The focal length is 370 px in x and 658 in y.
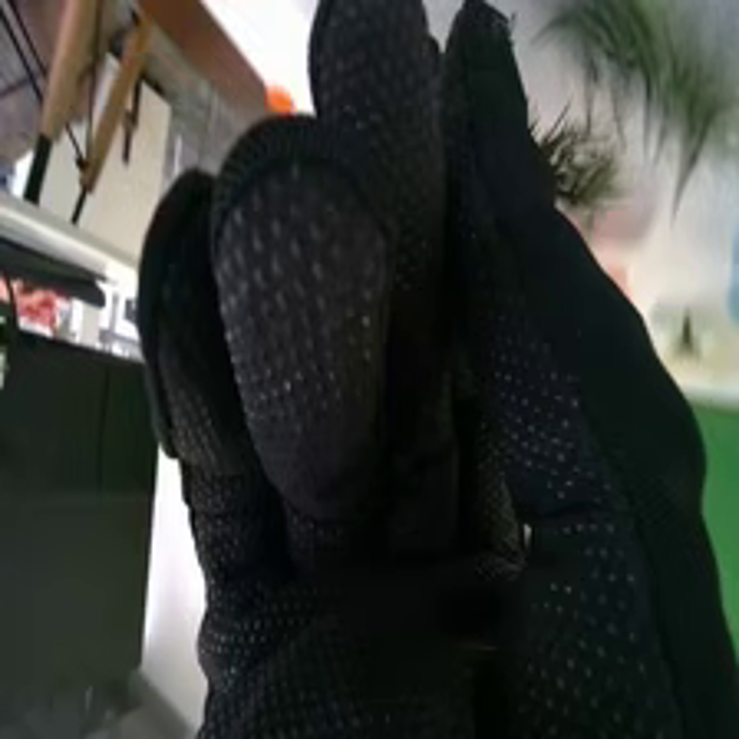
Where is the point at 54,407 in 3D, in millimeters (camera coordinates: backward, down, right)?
(-645, 40, -557)

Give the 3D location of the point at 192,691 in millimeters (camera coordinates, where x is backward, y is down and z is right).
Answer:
(-2944, 1451, -1436)

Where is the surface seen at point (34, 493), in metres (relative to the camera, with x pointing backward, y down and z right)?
(-0.627, 0.120, -0.574)

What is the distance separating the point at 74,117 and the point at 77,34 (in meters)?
0.159

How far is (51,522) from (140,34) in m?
0.577

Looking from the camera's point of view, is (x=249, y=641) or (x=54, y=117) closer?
(x=249, y=641)

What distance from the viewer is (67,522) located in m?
0.665

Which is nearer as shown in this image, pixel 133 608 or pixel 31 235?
pixel 31 235

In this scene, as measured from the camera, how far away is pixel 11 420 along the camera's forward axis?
23.66 inches

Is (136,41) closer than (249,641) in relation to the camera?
No

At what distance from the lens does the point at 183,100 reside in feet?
6.377

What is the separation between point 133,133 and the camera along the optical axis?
183.7cm

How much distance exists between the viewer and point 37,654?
639 millimetres

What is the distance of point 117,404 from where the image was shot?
72.7cm

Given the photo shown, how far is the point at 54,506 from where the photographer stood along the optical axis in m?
0.650

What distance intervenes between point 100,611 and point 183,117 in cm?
175.9

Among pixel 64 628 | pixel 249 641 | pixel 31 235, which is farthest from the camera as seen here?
pixel 64 628

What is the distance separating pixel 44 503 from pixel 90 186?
15.06 inches

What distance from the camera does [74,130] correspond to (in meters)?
0.761

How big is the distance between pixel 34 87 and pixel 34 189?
231mm

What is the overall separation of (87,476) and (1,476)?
11.5 centimetres

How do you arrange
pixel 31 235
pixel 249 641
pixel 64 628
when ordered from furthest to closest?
pixel 64 628 → pixel 31 235 → pixel 249 641

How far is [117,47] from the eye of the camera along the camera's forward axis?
780mm
